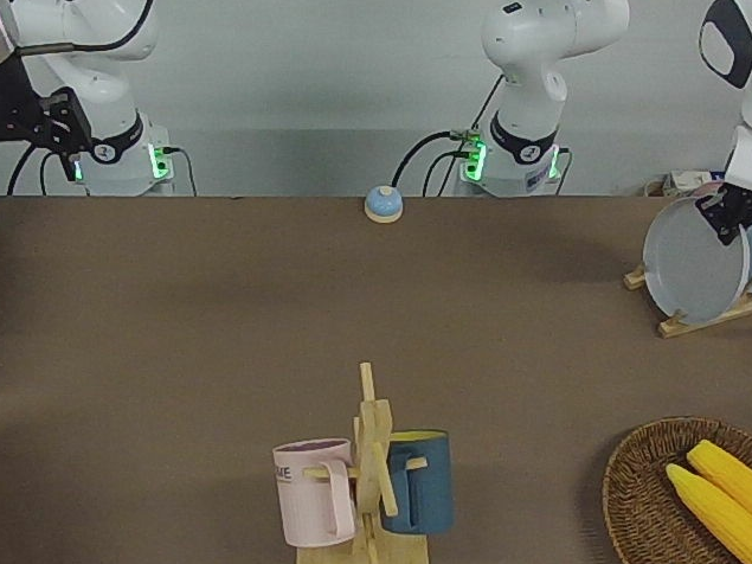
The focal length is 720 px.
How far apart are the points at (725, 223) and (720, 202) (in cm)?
5.3
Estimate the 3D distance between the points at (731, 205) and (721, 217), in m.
0.046
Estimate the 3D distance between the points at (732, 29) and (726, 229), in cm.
28.5
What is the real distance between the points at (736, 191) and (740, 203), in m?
0.033
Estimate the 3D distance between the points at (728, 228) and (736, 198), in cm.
6.3
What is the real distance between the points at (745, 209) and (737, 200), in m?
0.021
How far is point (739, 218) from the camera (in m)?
0.951
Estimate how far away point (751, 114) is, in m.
0.818
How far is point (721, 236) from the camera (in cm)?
99.8
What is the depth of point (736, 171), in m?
0.827
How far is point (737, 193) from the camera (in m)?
0.915
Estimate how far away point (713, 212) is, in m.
0.935
